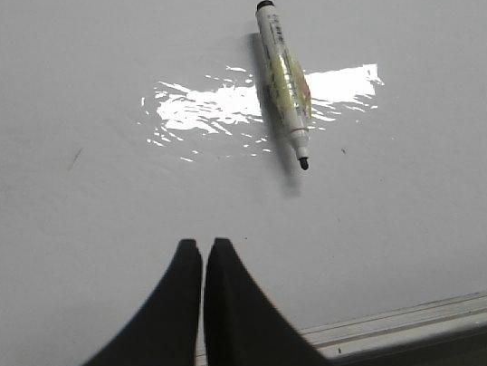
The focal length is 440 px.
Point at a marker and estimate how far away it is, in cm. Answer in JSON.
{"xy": [287, 82], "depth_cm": 29.7}
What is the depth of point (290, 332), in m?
0.074
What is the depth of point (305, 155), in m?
0.275
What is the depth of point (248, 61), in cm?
30.8
